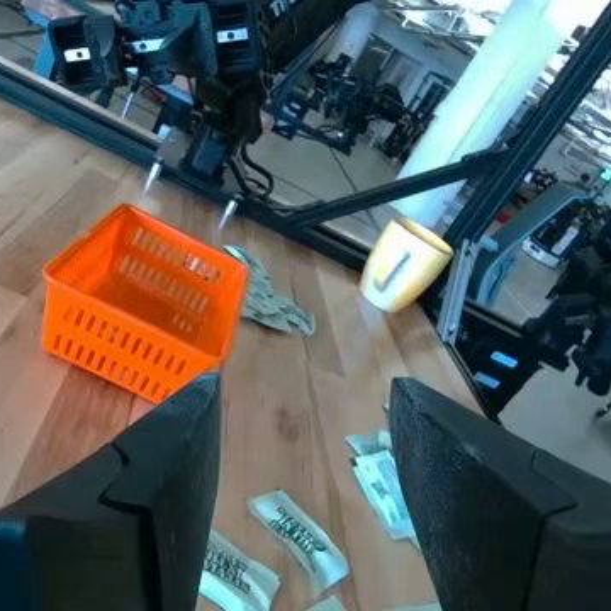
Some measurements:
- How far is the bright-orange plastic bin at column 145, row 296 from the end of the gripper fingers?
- 0.348 meters.
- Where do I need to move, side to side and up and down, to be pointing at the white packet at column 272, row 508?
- Left 0.006 meters, down 0.159 meters.
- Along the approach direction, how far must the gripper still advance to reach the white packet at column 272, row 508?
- 0.163 meters.
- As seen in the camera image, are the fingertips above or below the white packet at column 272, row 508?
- Above.
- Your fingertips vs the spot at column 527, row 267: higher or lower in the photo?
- Lower.
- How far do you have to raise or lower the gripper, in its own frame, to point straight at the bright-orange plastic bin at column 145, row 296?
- Down 0.083 meters.
